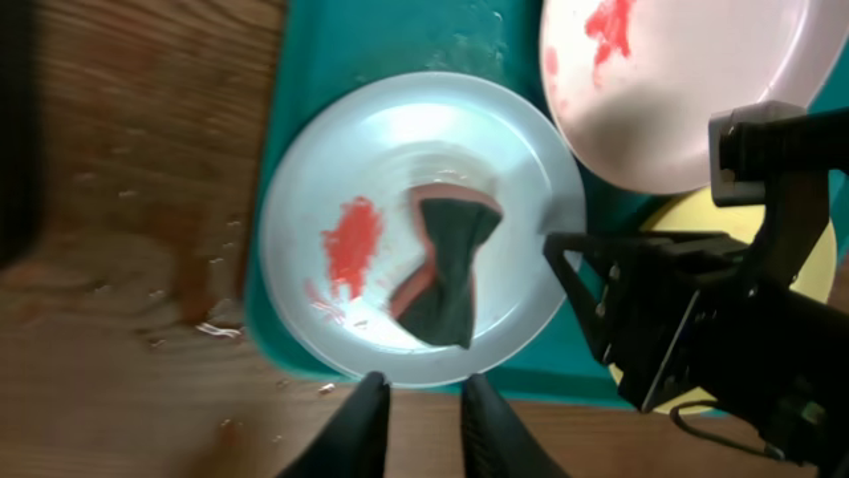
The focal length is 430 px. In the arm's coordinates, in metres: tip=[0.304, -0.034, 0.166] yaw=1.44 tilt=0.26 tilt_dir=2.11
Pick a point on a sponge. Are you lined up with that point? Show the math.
Sponge: at (455, 211)
Going straight down, the gripper lands at: (365, 215)
Gap right in the image ≈ 0.047 m
Gap up in the image ≈ 0.006 m
Image right, in the arm's axes = (cos(yaw), sin(yaw)) = (cos(1.44), sin(1.44)) = (0.130, 0.991)
Image up, in the arm's axes = (-sin(yaw), cos(yaw)) = (-0.991, 0.130)
Move = gap right × image right + gap up × image up = 0.047 × (0.130, 0.991) + 0.006 × (-0.991, 0.130) = (0.000, 0.047) m
New position = tip + move = (0.304, -0.034) + (0.000, 0.047) = (0.304, 0.013) m
Distance to move = √(0.000² + 0.047²) = 0.047 m
Lined up (within 0.02 m)? 0.047 ≥ 0.02, so no
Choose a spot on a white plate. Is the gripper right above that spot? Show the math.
White plate: at (709, 57)
Going straight down, the gripper lands at: (365, 215)
Gap right in the image ≈ 0.207 m
Gap up in the image ≈ 0.092 m
Image right, in the arm's axes = (cos(yaw), sin(yaw)) = (cos(1.44), sin(1.44)) = (0.130, 0.991)
Image up, in the arm's axes = (-sin(yaw), cos(yaw)) = (-0.991, 0.130)
Move = gap right × image right + gap up × image up = 0.207 × (0.130, 0.991) + 0.092 × (-0.991, 0.130) = (-0.064, 0.217) m
New position = tip + move = (0.304, -0.034) + (-0.064, 0.217) = (0.240, 0.183) m
Distance to move = √((-0.064)² + 0.217²) = 0.226 m
Lined up (within 0.02 m)? 0.226 ≥ 0.02, so no
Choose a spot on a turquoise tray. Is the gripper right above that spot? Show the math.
Turquoise tray: at (358, 40)
Going straight down, the gripper lands at: (365, 215)
Gap right in the image ≈ -0.001 m
Gap up in the image ≈ 0.094 m
Image right, in the arm's axes = (cos(yaw), sin(yaw)) = (cos(1.44), sin(1.44)) = (0.130, 0.991)
Image up, in the arm's axes = (-sin(yaw), cos(yaw)) = (-0.991, 0.130)
Move = gap right × image right + gap up × image up = -0.001 × (0.130, 0.991) + 0.094 × (-0.991, 0.130) = (-0.093, 0.011) m
New position = tip + move = (0.304, -0.034) + (-0.093, 0.011) = (0.211, -0.023) m
Distance to move = √((-0.093)² + 0.011²) = 0.094 m
Lined up (within 0.02 m)? 0.094 ≥ 0.02, so no
